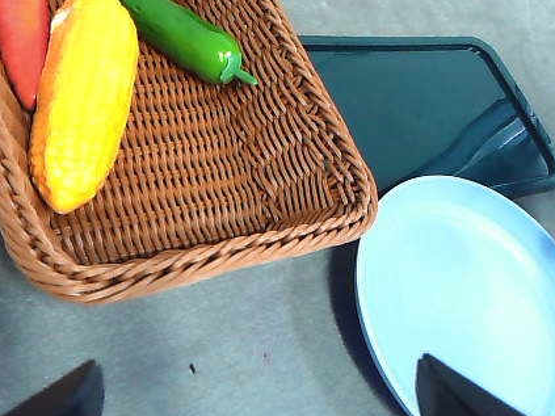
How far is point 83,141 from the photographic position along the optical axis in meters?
0.29

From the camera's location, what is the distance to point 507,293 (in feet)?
1.42

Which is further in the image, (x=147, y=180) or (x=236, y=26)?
(x=236, y=26)

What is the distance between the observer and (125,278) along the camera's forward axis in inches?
9.83

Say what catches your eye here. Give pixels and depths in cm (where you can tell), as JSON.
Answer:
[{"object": "basket", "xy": [172, 249]}, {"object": "corn", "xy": [84, 96], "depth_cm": 29.5}]

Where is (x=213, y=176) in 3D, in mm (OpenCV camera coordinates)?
(-39, -19, 363)

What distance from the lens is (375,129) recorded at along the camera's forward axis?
464 millimetres

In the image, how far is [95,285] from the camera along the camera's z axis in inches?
9.53

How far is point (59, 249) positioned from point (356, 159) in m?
0.17

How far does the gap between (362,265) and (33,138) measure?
20.3 centimetres

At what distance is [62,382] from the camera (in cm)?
10.7

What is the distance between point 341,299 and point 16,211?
20.3 centimetres

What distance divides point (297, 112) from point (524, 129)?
0.28 metres

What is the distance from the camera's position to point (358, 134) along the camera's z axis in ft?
1.48

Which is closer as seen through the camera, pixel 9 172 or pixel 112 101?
pixel 9 172

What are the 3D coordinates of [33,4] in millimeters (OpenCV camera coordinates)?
(-133, -111, 328)

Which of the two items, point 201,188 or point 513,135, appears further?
point 513,135

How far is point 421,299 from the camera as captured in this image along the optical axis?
39.6cm
